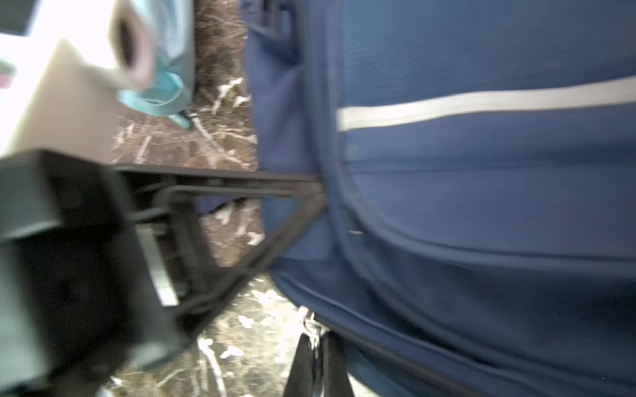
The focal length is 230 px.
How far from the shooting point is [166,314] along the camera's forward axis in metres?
0.075

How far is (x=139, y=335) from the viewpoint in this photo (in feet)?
0.245

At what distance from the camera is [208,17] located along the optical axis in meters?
0.262

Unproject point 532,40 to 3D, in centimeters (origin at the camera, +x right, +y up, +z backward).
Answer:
(6.4, 4.4, -6.9)

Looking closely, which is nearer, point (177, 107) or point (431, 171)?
point (431, 171)

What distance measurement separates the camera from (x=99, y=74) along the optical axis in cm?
9.2

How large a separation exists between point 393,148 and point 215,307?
0.085 metres

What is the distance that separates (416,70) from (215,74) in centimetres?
23.2

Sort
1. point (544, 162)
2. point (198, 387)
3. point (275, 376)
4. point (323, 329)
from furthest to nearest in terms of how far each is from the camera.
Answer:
point (198, 387) → point (275, 376) → point (323, 329) → point (544, 162)

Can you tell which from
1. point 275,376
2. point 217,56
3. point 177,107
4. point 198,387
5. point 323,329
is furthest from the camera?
point 217,56

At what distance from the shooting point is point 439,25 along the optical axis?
8.0 centimetres

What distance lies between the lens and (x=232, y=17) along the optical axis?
0.816 feet

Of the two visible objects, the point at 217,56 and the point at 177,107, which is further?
the point at 217,56

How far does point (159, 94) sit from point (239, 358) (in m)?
0.224

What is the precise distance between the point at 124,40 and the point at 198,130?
0.475 feet

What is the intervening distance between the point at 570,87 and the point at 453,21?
39 millimetres

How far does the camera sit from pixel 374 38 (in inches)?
3.45

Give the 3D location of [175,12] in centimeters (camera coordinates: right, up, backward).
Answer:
(-14.2, 17.3, -22.6)

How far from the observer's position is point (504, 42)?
7.2cm

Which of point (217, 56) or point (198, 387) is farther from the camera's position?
point (217, 56)

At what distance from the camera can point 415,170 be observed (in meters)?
0.079

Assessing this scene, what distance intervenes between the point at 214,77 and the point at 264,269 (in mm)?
229

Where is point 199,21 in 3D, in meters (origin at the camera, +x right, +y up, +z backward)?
(-0.139, 0.194, -0.266)
